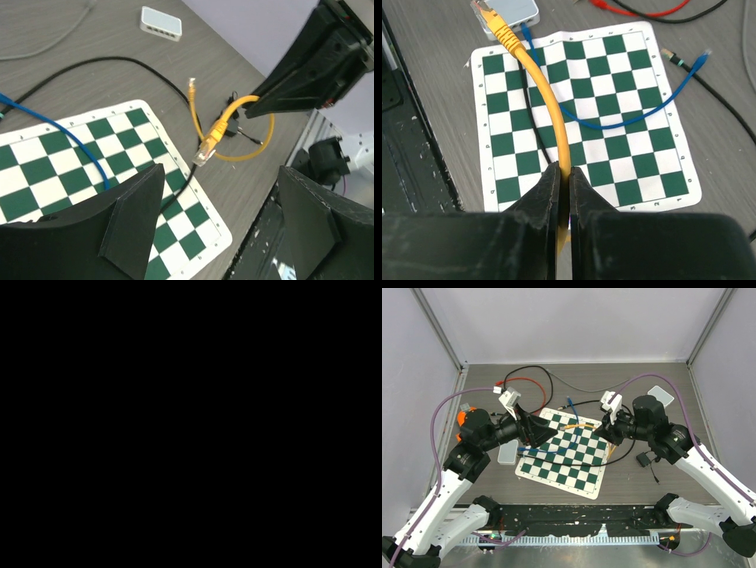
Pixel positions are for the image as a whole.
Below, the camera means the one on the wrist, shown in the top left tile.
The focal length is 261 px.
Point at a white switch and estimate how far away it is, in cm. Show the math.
Position in the image: (161, 23)
Edge pixels: (141, 17), (182, 31)
Size in pixels = √((182 - 141)² + (31 - 17)²) = 43 px
Actual size ≈ 10.7 cm
Depth = focal length · actual size / size in pixels = 261 · 10.7 / 43 = 64.9 cm
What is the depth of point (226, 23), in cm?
81.2
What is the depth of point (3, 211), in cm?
34.1
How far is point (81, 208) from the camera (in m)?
0.082
